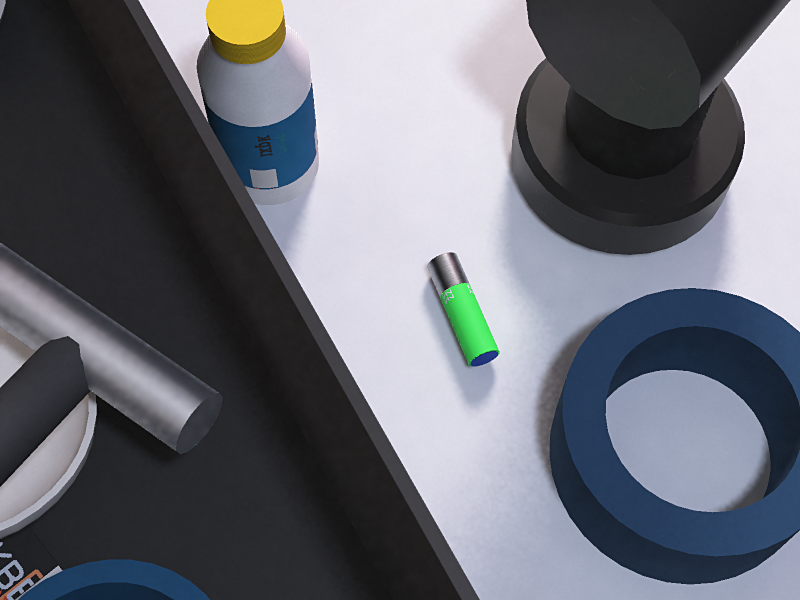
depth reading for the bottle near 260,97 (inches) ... 21.0
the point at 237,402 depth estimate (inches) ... 22.3
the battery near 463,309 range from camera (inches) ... 22.5
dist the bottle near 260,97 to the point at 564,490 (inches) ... 7.9
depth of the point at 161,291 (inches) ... 23.1
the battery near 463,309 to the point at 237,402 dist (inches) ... 4.1
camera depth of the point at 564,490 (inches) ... 21.3
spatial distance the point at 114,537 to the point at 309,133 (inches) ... 7.4
